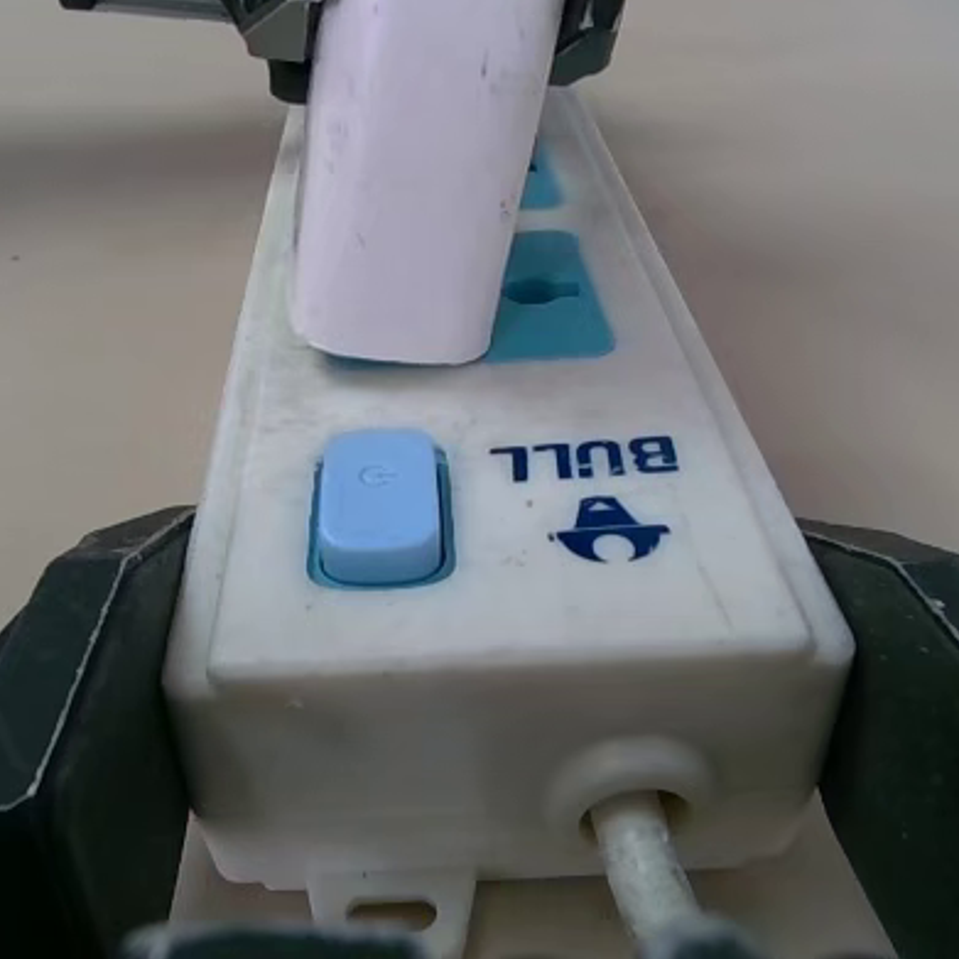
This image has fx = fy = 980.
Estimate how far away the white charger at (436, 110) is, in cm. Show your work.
Actual size ≈ 2.2 cm
Edges: (307, 99), (537, 120)
Size in pixels = √((537 - 307)² + (120 - 99)²) = 231 px
Distance from the camera = focal length × actual size / size in pixels = 980 × 2.2 / 231 = 9.3 cm
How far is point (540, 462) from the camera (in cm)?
9.5
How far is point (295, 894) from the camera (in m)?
0.096
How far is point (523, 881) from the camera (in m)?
0.098
